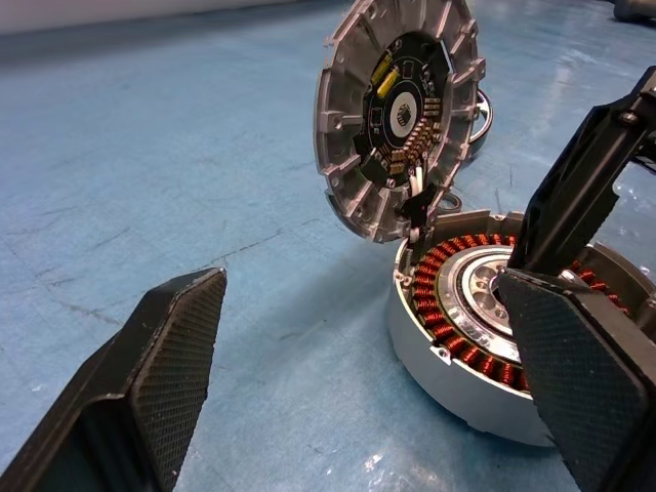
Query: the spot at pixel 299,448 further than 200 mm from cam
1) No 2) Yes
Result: 1)
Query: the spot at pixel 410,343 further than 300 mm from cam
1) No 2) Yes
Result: 1)
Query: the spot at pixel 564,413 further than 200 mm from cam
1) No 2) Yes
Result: 1)
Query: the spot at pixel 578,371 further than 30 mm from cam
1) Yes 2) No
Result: 1)
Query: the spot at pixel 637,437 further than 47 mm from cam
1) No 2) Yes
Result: 2)
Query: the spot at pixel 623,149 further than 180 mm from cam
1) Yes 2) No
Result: 2)
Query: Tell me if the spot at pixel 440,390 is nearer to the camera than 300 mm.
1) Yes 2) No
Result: 1)
